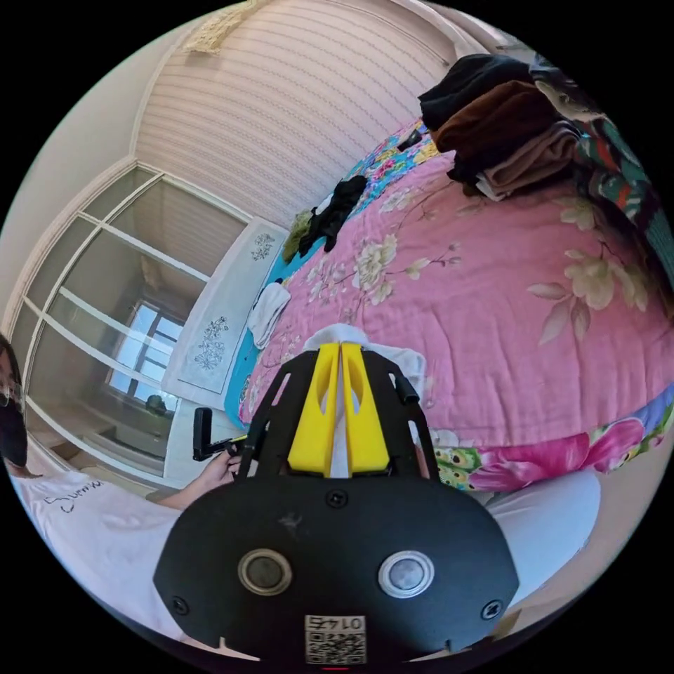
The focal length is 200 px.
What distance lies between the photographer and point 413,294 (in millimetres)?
345

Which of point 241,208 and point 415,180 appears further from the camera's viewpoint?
point 241,208

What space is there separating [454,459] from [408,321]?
230mm

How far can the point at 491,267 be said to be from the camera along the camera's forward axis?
23.3 cm

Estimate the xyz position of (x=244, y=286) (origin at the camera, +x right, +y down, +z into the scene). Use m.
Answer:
(-0.818, -0.506, 1.571)

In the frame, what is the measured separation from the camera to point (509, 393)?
0.561 feet

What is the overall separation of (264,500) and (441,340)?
0.951ft

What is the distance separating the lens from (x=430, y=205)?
395mm

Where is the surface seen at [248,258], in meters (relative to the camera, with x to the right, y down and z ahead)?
(-0.853, -0.813, 1.656)

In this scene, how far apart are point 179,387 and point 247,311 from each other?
2.637 ft

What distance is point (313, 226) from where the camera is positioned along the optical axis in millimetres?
1115

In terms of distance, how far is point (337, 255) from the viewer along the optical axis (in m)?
0.71

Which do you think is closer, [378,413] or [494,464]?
[378,413]

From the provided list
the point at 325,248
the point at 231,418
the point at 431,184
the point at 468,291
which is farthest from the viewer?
the point at 231,418

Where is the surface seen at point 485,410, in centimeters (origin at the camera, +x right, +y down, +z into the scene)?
(17.5, 7.7, 18.9)

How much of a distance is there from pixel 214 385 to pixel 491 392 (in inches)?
61.12

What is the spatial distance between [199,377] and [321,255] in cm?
119.5

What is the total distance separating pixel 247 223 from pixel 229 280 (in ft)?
2.93

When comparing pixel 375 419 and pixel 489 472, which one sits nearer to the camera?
pixel 375 419

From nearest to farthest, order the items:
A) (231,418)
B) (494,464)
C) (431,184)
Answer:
(494,464) < (431,184) < (231,418)

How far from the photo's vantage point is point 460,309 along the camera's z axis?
0.26m

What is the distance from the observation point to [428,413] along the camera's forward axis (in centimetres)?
24.5

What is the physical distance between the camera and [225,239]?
1966mm
